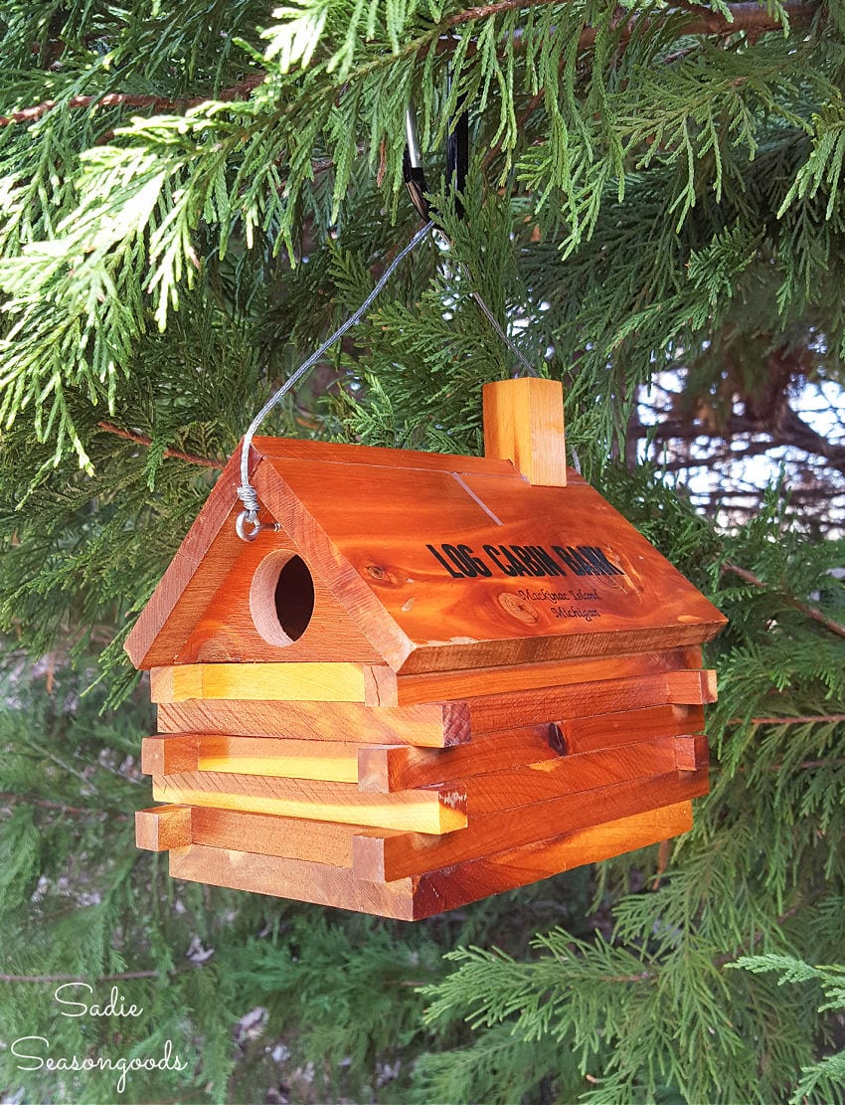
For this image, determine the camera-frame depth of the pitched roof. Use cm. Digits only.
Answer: 41.7
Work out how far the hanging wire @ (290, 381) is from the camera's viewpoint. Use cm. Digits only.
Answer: 42.7
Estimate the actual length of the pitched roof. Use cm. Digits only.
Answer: 15.2
